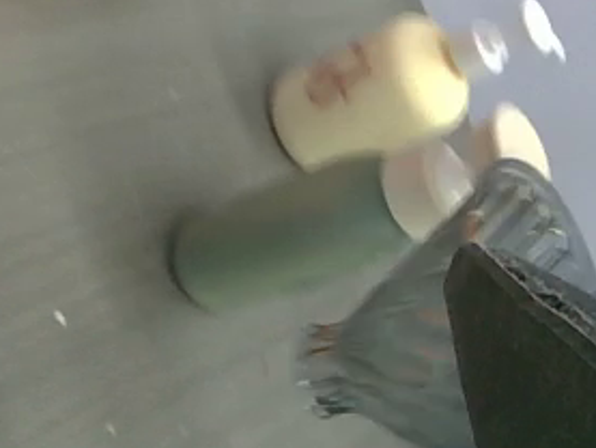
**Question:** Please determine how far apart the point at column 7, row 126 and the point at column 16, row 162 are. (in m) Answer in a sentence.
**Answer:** The direct distance between the point at column 7, row 126 and the point at column 16, row 162 works out to 0.020 m.

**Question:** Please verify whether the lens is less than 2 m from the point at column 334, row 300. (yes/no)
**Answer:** Yes.

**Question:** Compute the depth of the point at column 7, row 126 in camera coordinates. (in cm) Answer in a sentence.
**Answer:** In camera coordinates, the point at column 7, row 126 has a depth of 47.3 cm.

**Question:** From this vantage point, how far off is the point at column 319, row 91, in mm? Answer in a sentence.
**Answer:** The point at column 319, row 91 has a depth from the camera of 618 mm.

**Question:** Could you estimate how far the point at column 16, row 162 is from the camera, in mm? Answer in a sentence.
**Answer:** The point at column 16, row 162 sits 473 mm from the camera.

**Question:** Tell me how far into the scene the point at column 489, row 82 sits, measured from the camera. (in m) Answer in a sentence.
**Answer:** The estimated depth of the point at column 489, row 82 from the camera is 0.902 m.

